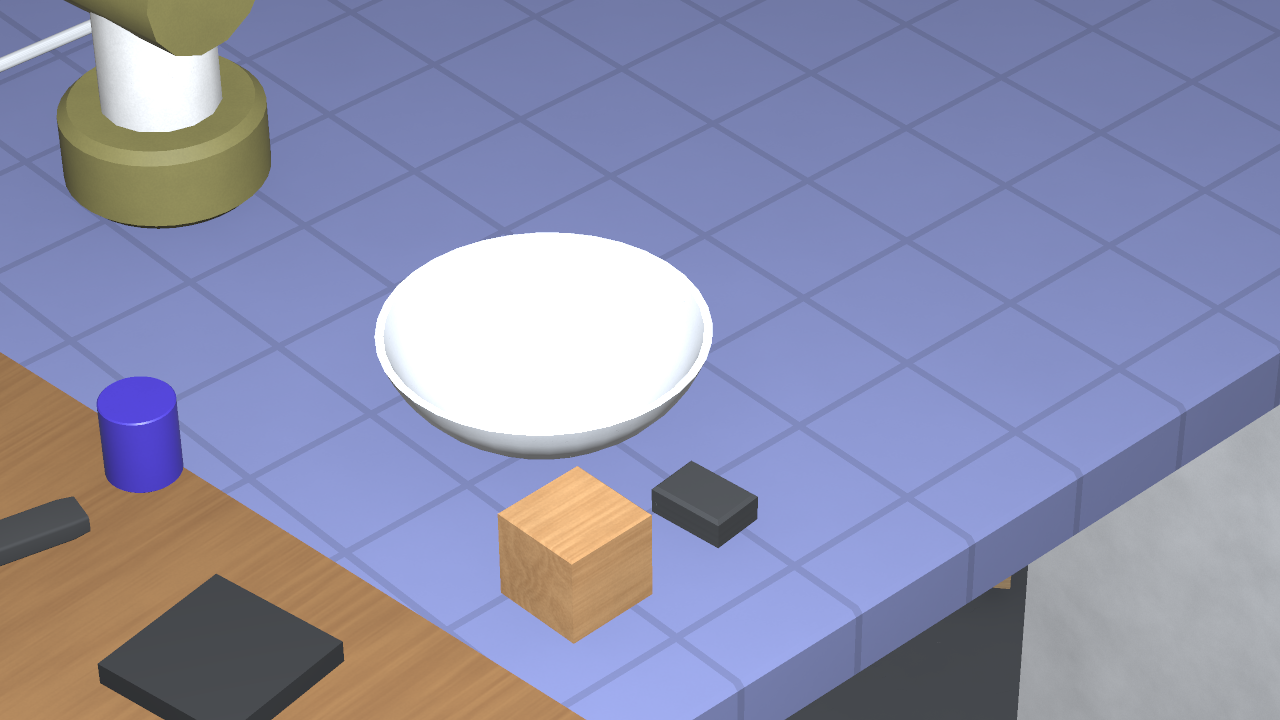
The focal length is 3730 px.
Q1. What's the distance from my viewpoint to the cylinder @ [140, 434], in meters?
A1. 1.26 m or so.

Q2. How much distance separates the camera from the block @ [704, 504], in meters?
A2. Close to 1.25 m.

Q3. Camera-to-spot at [526, 362] range, in meters?
A3. Its depth is about 1.33 m.

Q4. What is the true 3D distance from the bowl @ [544, 343] to the cylinder @ [140, 434], in meters?
A4. My estimate is 0.16 m.

Q5. Find the depth of the spot at [1259, 261]. Report lengths in meters.
A5. I'd say 1.38 m.

Q6. I want to know how far the tile @ [221, 658] is from the camera. Report lengths in meters.
A6. That's 1.19 m.

